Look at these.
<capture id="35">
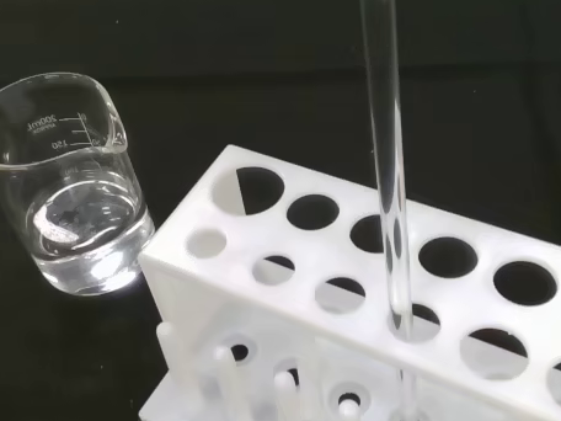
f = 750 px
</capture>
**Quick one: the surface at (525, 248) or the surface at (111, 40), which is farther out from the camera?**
surface at (111, 40)

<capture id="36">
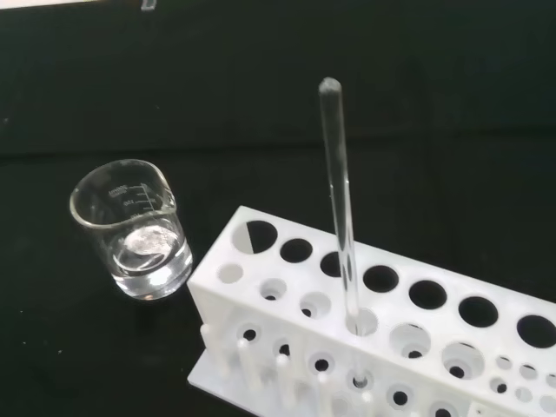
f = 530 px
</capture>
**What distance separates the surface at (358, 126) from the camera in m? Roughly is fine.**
0.55

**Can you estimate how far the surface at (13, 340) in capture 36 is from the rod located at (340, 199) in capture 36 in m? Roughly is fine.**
0.32

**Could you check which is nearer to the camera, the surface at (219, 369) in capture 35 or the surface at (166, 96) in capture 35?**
surface at (219, 369) in capture 35

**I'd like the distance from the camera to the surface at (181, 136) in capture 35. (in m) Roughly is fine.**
0.48

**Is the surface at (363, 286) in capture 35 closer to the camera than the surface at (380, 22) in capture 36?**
Yes

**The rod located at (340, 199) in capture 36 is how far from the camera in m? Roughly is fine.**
0.23

